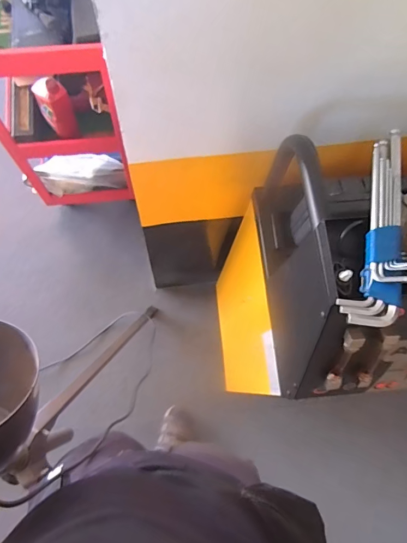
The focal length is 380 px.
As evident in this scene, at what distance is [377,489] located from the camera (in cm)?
128.4

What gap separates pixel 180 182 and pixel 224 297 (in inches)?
22.81

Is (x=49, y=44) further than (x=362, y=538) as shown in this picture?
No

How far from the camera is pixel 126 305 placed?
4.423 ft

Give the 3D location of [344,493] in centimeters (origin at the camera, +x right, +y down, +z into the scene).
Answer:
(48.8, 77.4, 131.6)

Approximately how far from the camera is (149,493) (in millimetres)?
397

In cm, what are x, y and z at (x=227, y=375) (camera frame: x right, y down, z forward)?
(7.6, 33.9, 122.7)

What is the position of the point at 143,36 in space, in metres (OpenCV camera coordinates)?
(-0.065, -0.248, 0.410)

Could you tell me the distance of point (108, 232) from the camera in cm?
139.3

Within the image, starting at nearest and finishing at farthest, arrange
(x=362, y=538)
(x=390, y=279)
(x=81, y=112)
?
(x=390, y=279), (x=81, y=112), (x=362, y=538)

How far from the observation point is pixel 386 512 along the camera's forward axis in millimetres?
1247

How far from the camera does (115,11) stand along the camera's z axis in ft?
1.206

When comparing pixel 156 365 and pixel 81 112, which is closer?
pixel 81 112

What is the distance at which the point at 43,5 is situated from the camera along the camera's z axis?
0.792m

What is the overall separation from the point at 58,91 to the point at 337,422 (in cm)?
136.3

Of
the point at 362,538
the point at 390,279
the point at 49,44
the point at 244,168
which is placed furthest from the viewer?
the point at 362,538

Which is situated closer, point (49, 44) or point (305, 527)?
point (305, 527)

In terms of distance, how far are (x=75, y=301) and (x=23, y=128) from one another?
612 millimetres

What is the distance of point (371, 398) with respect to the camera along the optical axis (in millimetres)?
1354

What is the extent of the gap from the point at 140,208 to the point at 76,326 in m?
0.758

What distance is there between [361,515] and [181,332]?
0.864m

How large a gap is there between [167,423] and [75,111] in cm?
101.1

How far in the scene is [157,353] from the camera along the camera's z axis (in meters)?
1.318
